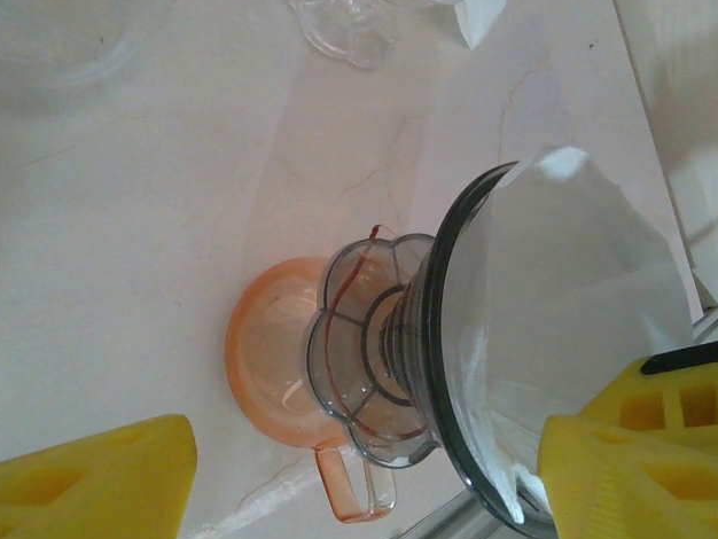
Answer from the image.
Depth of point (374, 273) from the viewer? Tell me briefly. From the viewpoint of this photo, point (374, 273) is 18.4 centimeters away.
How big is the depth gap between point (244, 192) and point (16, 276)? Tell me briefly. With point (16, 276) set to zero depth, point (244, 192) sits at 6.4 centimeters.
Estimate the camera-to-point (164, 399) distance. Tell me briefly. Point (164, 399) sits 21.8 centimeters from the camera.
